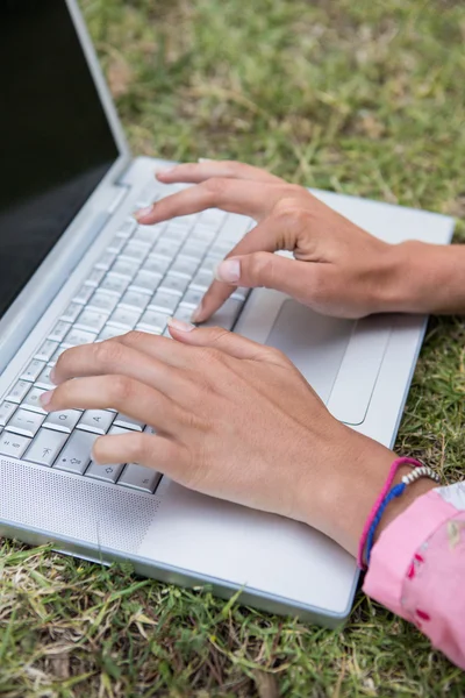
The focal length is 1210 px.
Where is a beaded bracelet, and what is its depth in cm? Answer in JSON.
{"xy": [379, 504], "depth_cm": 61.6}
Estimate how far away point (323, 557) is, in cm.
62.5
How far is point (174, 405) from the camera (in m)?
0.63
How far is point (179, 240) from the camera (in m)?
0.79
